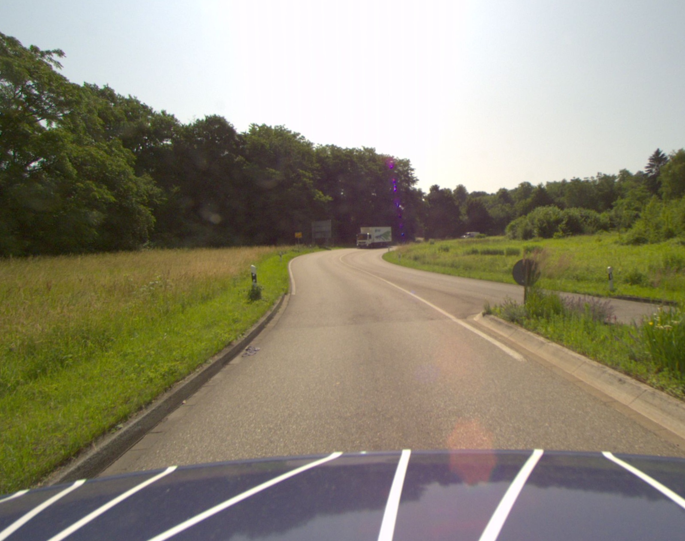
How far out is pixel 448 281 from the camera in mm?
19628

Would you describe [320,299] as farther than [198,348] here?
Yes

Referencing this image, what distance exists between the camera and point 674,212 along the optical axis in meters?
26.8

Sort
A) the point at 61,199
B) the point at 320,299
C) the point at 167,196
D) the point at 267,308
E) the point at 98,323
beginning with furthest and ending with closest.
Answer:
the point at 167,196, the point at 61,199, the point at 320,299, the point at 267,308, the point at 98,323

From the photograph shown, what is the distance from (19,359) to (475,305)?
971 centimetres

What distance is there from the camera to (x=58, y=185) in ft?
134

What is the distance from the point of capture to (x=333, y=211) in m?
79.1

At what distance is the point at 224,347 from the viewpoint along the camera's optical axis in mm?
6634

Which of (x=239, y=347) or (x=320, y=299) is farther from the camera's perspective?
(x=320, y=299)

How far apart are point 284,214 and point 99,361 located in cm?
6401

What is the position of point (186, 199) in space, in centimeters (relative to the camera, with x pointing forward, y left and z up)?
(6361, 2274, 1075)

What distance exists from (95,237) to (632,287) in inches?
1602

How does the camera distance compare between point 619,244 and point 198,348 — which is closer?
point 198,348

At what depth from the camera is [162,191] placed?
183 feet

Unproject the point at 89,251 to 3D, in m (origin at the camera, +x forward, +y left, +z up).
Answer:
(40.12, 22.51, 1.84)

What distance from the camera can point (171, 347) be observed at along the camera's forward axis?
6.95m

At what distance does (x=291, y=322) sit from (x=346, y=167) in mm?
71529

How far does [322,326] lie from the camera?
9.05 m

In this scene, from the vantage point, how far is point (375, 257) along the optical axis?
44.2 m

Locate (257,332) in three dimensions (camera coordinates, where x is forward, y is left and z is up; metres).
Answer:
(8.24, 1.60, -1.22)

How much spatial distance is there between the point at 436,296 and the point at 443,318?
14.1 ft

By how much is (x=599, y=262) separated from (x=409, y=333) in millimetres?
16193

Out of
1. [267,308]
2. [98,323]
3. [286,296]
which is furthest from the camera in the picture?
[286,296]
